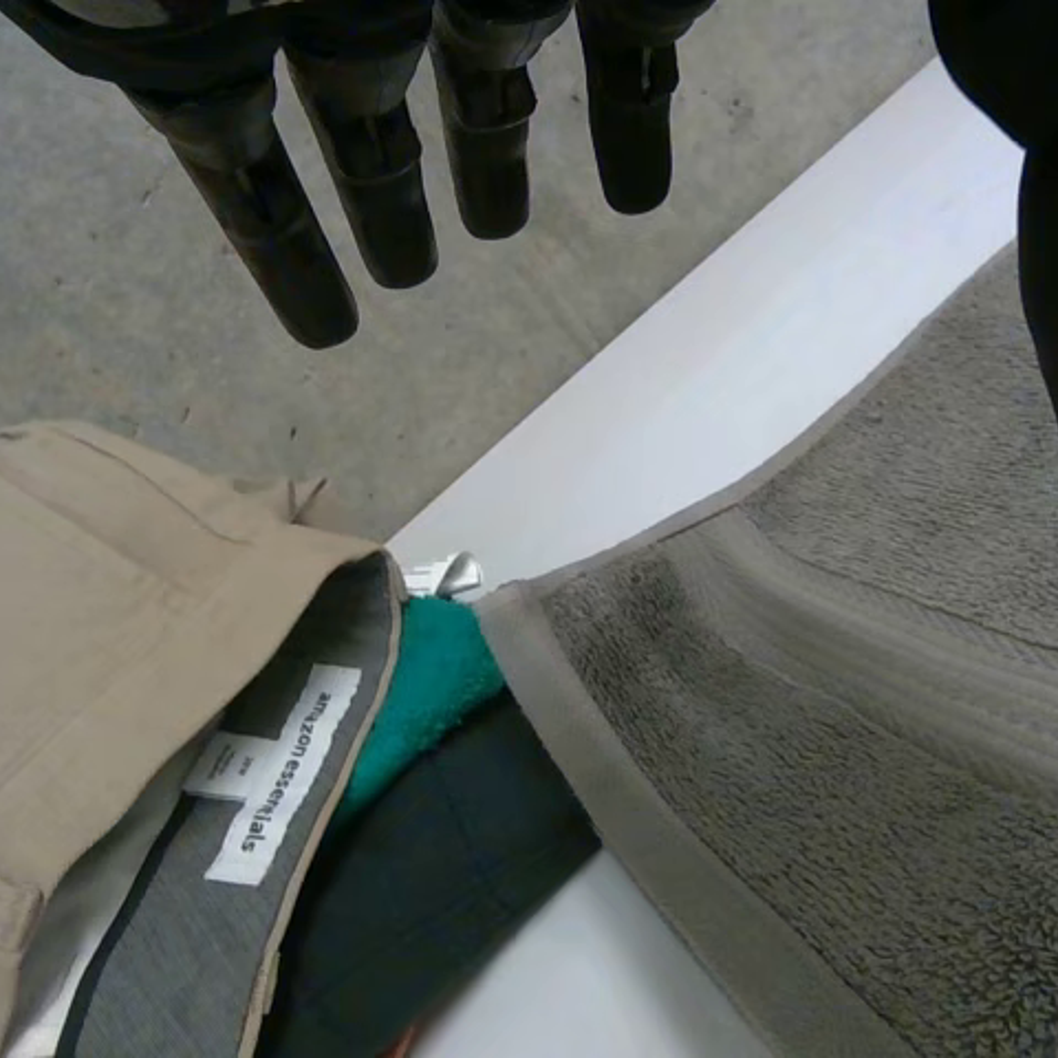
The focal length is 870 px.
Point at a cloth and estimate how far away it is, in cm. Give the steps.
Pixel: (468, 843)
Edge pixels: (342, 833), (473, 970)
Apparent span = √((473 − 342)² + (970 − 833)²) = 190 px
Physical span ≈ 5.3 cm
Distance = focal length × physical span ÷ apparent span = 870 × 5.3 ÷ 190 = 24.3 cm
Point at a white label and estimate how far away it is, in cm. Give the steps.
Pixel: (287, 772)
Edge pixels: (228, 882), (339, 669)
Apparent span = √((339 − 228)² + (882 − 669)²) = 240 px
Physical span ≈ 6.9 cm
Distance = focal length × physical span ÷ apparent span = 870 × 6.9 ÷ 240 = 25.0 cm
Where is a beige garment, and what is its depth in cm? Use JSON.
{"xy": [124, 589], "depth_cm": 26.3}
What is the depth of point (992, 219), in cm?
42.4
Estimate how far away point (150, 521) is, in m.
0.287
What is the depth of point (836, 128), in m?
0.725
